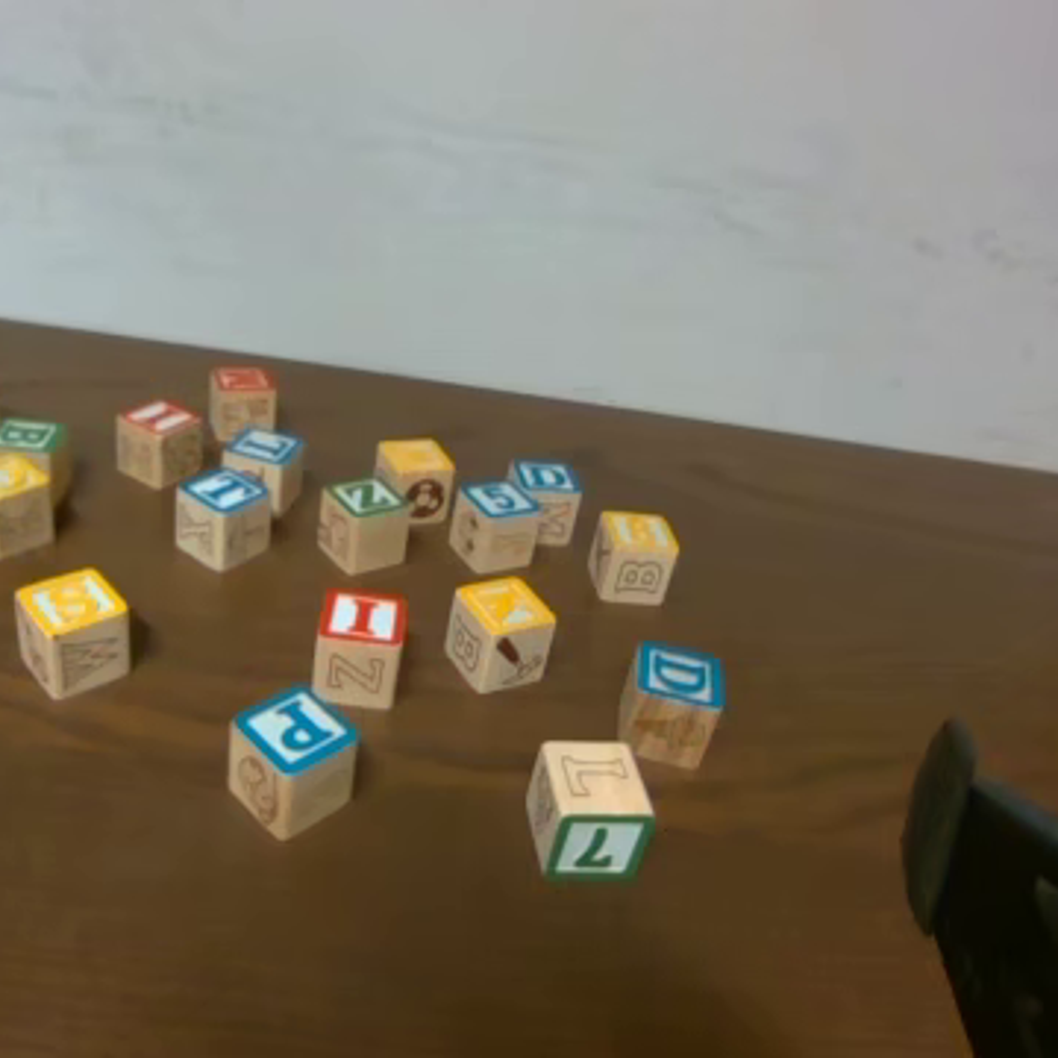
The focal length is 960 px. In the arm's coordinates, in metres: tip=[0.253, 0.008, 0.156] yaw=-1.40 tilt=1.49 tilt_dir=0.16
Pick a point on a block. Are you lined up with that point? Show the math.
Block: pixel (292, 736)
Where the gripper would land if it went straight down: below the image
Offset right in the image ≈ -0.027 m
Offset up in the image ≈ 0.158 m
Image right, in the arm's axes = (cos(yaw), sin(yaw)) = (cos(-1.40), sin(-1.40)) = (0.170, -0.985)
Image up, in the arm's axes = (-sin(yaw), cos(yaw)) = (0.985, 0.170)
Move = offset right * image right + offset up * image up = -0.027 * (0.170, -0.985) + 0.158 * (0.985, 0.170) = (0.151, 0.053) m
New position = tip + move = (0.253, 0.008) + (0.151, 0.053) = (0.404, 0.061) m
Distance to move = sqrt(0.151^2 + 0.053^2) = 0.160 m
Lined up (within 0.02 m)? 0.160 >= 0.02, so no
